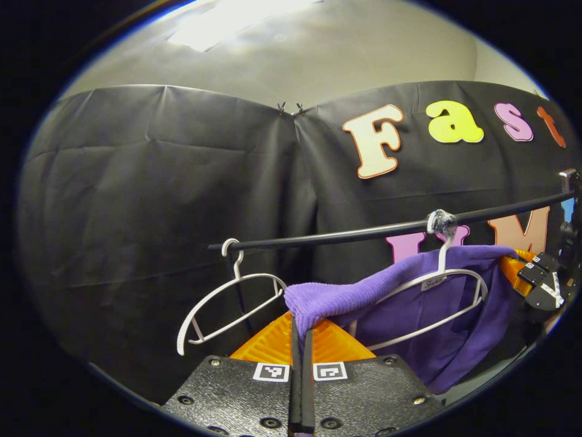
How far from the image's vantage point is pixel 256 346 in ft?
0.271

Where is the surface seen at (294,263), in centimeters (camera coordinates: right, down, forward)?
(1.4, 18.9, 70.4)

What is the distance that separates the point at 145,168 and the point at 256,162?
0.379m

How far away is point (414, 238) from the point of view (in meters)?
0.583

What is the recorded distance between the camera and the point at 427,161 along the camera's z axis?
0.530m

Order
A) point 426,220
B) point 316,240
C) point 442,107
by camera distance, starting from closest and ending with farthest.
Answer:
point 426,220
point 316,240
point 442,107

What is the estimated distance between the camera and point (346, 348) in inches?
3.14

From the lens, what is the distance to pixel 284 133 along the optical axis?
787 mm

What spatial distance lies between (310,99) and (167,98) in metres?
0.736

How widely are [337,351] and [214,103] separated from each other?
2.602 ft

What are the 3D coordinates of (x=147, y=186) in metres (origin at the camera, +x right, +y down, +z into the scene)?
(-0.356, -0.090, 0.378)

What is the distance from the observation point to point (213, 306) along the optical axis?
442mm

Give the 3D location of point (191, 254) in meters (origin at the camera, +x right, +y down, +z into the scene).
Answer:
(-0.249, 0.101, 0.433)

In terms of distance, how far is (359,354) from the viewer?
7.2cm

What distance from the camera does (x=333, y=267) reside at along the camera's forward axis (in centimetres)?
76.9

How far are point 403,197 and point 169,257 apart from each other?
0.740 meters

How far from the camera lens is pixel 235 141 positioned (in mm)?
603

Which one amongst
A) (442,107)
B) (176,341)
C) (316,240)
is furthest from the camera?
(442,107)

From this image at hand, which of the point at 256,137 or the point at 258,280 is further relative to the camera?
the point at 256,137

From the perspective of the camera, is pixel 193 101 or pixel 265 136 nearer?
pixel 193 101

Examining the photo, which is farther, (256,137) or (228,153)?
(256,137)

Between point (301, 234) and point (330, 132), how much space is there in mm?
519

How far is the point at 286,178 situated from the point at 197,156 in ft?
1.166
